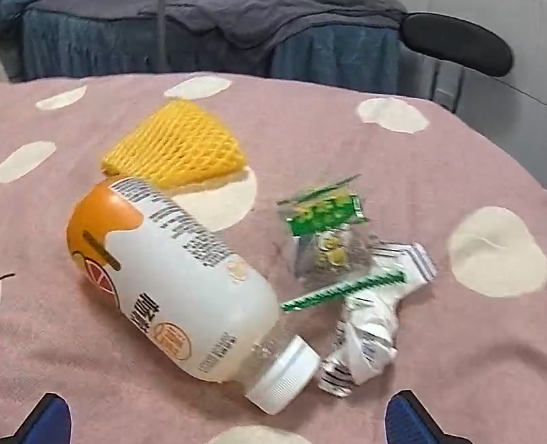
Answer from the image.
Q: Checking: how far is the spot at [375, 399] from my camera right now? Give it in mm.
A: about 190mm
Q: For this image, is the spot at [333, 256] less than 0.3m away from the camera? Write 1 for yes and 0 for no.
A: 1
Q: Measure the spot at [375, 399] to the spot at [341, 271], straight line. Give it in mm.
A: about 69mm
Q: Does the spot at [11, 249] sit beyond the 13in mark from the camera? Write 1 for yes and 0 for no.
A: 0
